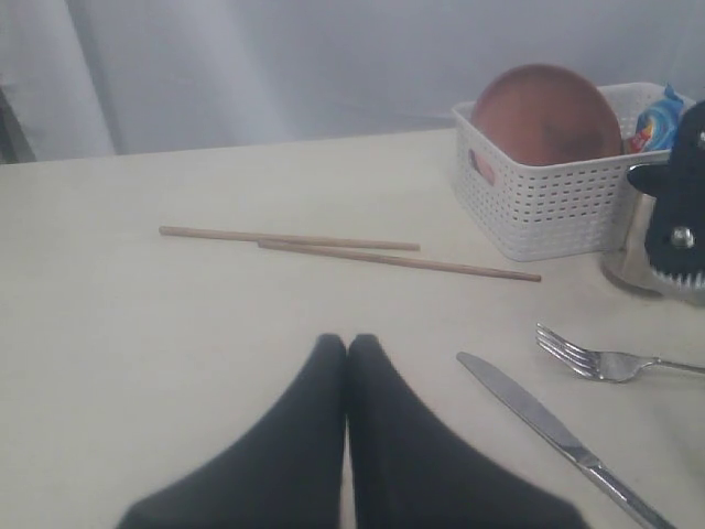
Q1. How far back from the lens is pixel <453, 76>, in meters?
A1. approximately 0.736m

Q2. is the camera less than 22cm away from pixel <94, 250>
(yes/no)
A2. no

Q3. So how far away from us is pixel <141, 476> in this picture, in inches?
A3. approximately 11.8in

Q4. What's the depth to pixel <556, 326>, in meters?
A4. approximately 0.387m

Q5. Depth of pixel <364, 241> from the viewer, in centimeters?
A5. approximately 48.8cm

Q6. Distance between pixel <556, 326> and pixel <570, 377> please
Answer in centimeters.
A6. approximately 4.8cm

